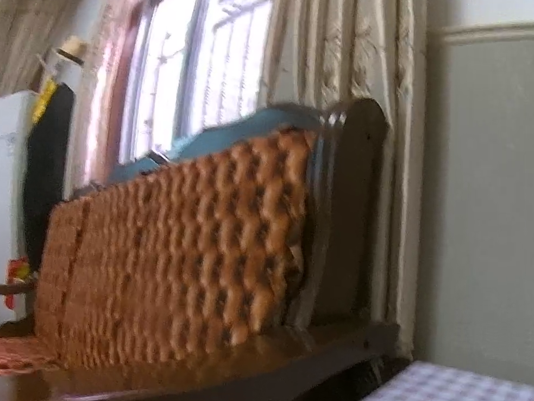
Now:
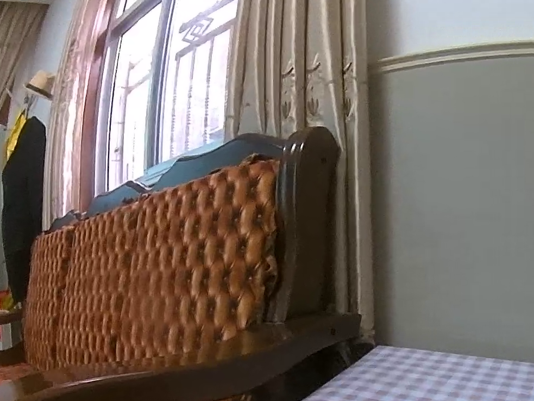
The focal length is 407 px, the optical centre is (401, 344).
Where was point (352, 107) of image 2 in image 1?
[405, 78]
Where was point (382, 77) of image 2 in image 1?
[443, 49]
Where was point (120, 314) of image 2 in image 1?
[126, 296]
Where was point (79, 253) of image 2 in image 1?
[92, 225]
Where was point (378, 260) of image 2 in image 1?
[425, 261]
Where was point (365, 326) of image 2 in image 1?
[403, 338]
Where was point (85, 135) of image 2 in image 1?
[114, 104]
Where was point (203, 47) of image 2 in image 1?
[243, 18]
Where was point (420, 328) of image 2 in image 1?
[467, 345]
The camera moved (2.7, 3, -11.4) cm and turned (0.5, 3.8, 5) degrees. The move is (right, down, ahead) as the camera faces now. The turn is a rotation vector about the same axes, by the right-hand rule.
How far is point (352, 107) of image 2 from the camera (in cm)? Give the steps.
Match in image 1: (405, 78)
Lens distortion: too large to triangulate
Depth: about 63.4 cm
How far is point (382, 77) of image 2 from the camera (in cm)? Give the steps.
Match in image 1: (443, 49)
Lens distortion: too large to triangulate
Depth: about 65.3 cm
